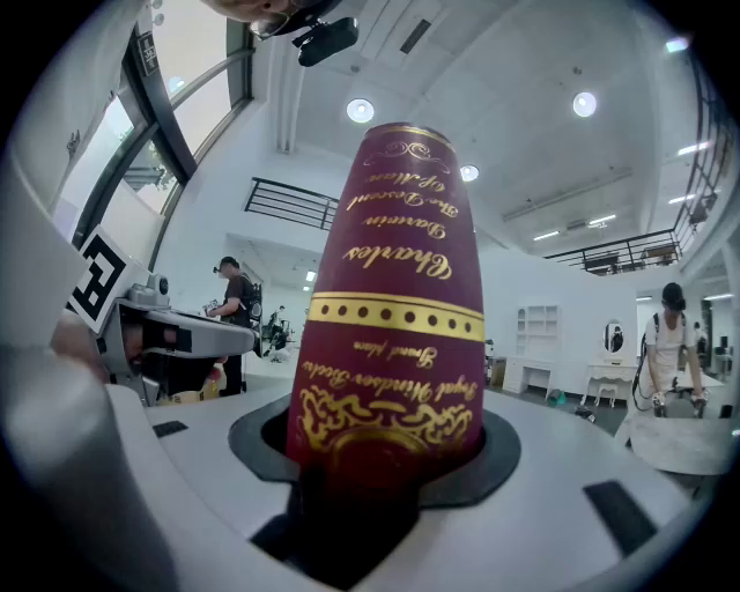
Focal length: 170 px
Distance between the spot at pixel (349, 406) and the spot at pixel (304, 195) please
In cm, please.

401 centimeters.

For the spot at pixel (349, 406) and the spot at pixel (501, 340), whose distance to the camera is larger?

The spot at pixel (501, 340).

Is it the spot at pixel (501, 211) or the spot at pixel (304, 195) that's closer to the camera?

The spot at pixel (304, 195).

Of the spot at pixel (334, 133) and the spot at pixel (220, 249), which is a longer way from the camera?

The spot at pixel (334, 133).

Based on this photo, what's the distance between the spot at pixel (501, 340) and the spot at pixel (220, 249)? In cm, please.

625 centimeters.

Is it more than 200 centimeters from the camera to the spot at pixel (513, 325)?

Yes.

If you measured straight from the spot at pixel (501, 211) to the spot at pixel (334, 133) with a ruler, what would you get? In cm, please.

646 centimeters.

